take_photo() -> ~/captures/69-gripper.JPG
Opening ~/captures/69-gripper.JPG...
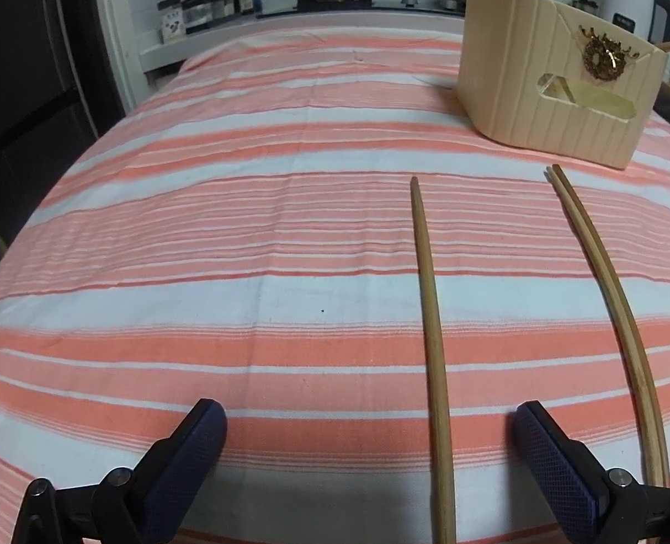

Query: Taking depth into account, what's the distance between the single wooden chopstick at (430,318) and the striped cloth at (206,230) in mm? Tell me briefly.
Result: Somewhere around 124 millimetres.
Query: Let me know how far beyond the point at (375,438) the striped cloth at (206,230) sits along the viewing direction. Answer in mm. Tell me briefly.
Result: Close to 76 millimetres.
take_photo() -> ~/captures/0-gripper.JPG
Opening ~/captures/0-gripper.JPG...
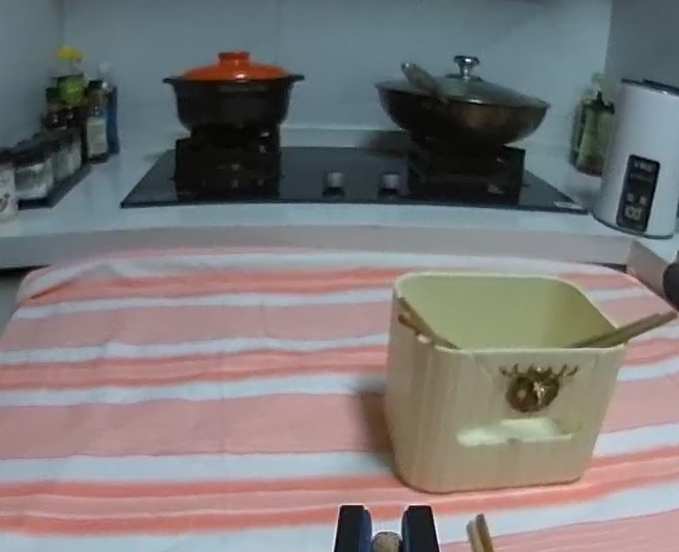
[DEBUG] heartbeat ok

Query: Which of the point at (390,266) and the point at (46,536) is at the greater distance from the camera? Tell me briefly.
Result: I'd go with the point at (390,266).
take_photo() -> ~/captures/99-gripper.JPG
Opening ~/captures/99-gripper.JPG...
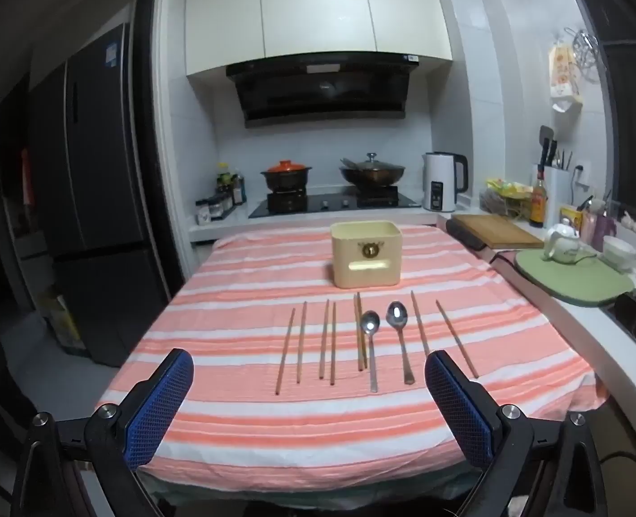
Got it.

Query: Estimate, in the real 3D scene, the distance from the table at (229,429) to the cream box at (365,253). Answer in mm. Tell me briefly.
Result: The distance is about 449 millimetres.
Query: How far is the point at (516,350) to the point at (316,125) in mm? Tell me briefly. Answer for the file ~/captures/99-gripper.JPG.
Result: 1447 millimetres or so.
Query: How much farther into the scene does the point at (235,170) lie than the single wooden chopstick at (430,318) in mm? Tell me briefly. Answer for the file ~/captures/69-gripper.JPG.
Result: Around 85 millimetres deeper.
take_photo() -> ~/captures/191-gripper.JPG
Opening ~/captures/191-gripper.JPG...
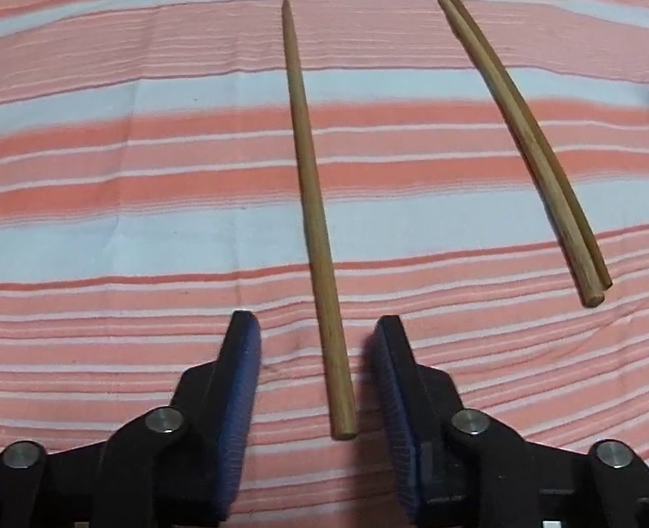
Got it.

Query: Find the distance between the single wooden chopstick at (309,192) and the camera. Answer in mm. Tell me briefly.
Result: Depth: 159 millimetres.
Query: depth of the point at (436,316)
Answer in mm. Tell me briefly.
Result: 134 millimetres.
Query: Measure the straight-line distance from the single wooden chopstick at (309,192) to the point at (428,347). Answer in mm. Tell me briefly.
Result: Roughly 65 millimetres.
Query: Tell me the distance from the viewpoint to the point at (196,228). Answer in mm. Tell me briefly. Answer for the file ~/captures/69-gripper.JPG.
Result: About 177 millimetres from the camera.
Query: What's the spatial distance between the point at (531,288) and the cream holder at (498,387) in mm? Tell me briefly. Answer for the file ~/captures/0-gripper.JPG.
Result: Estimated: 142 millimetres.
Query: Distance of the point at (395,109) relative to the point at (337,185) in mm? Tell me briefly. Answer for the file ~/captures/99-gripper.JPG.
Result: roughly 561 millimetres
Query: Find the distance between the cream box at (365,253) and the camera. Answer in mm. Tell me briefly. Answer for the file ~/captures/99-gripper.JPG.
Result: About 613 millimetres from the camera.
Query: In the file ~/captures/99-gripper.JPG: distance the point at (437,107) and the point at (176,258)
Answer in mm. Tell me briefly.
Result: Around 1526 millimetres.
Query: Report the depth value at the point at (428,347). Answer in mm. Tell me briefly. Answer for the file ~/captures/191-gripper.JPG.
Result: Somewhere near 129 millimetres.
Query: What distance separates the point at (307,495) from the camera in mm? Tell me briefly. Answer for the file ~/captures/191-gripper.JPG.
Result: Close to 103 millimetres.
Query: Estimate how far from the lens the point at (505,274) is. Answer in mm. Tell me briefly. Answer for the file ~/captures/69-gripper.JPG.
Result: Its depth is about 140 millimetres.
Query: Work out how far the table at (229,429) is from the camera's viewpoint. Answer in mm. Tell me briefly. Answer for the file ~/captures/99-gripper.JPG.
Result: 301 millimetres, roughly.
